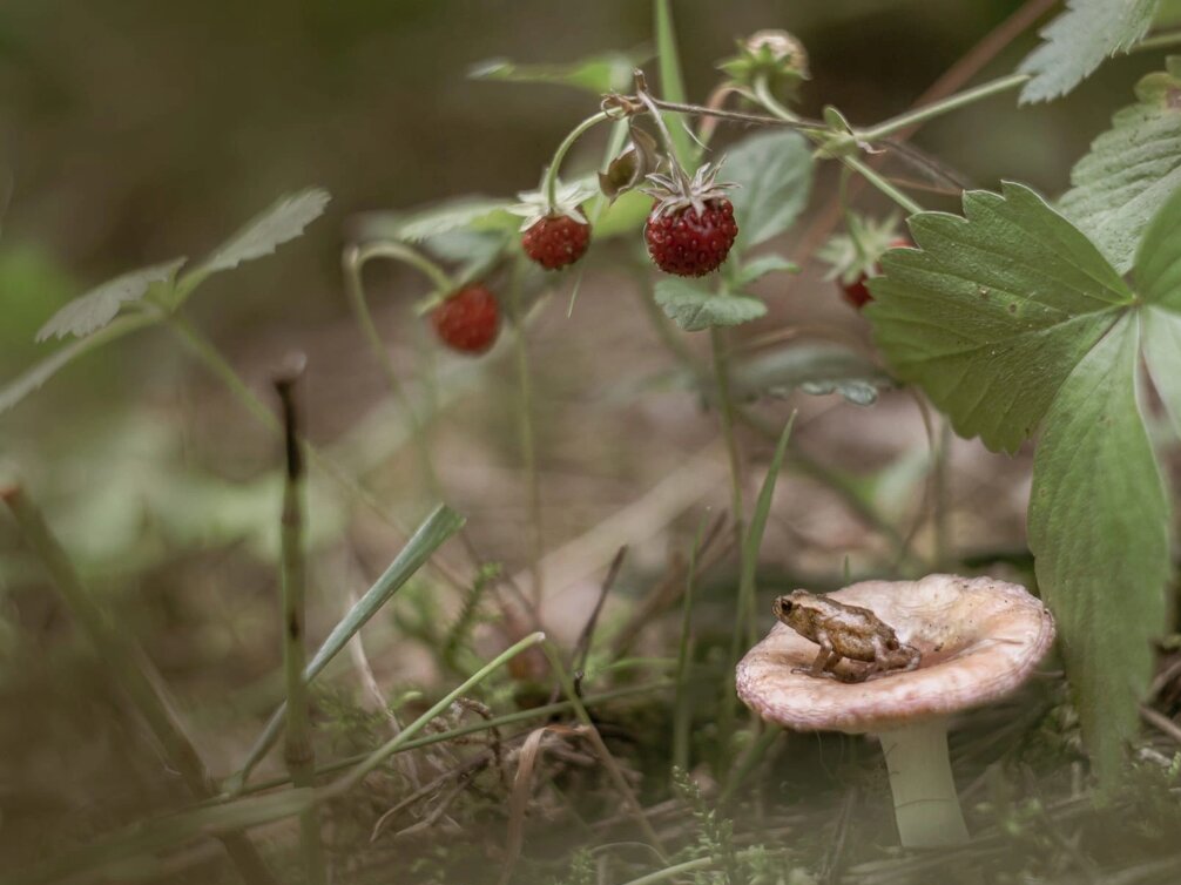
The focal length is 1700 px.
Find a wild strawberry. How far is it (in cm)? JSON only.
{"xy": [689, 223], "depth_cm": 23.6}
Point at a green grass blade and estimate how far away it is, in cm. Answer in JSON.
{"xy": [359, 619], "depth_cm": 22.9}
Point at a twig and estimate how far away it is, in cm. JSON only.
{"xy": [298, 655], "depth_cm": 20.9}
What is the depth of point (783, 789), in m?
0.263
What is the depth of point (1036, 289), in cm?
23.4
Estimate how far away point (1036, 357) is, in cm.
23.7
